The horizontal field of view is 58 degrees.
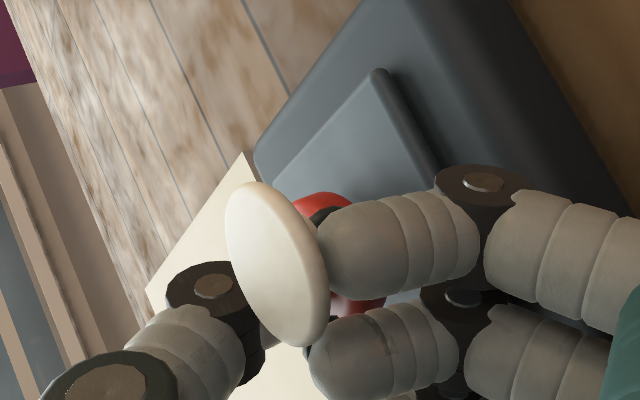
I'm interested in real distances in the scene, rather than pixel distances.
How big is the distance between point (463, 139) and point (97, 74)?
1.240ft

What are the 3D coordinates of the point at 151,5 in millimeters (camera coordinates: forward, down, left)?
(311, -106, 92)

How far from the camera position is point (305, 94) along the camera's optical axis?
16.8 cm

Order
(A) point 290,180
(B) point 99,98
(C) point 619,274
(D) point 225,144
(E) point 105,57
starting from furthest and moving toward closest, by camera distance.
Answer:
(B) point 99,98, (E) point 105,57, (D) point 225,144, (A) point 290,180, (C) point 619,274

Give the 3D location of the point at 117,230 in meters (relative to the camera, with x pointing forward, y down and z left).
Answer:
(0.534, 0.028, 0.189)

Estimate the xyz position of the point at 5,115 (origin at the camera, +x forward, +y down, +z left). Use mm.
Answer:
(1181, -174, 649)

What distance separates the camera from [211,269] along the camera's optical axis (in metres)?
0.129

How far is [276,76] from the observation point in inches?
9.07

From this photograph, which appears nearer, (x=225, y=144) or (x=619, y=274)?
(x=619, y=274)

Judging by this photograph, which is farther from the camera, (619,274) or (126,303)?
(126,303)

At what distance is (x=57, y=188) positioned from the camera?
1285 mm

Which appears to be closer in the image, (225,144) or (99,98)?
(225,144)

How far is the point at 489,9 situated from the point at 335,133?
48 millimetres

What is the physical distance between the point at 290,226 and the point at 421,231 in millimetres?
20

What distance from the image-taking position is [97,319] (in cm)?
122.1

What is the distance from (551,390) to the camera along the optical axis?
9.1cm

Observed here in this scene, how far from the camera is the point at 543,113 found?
0.120 meters

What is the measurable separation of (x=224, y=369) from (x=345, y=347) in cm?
2.8

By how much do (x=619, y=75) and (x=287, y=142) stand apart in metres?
0.097

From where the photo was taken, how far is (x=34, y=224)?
3.738 feet

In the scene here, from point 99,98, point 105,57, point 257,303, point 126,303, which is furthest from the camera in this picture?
point 126,303

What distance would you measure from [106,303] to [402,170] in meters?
1.229

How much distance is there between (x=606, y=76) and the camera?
0.123 meters
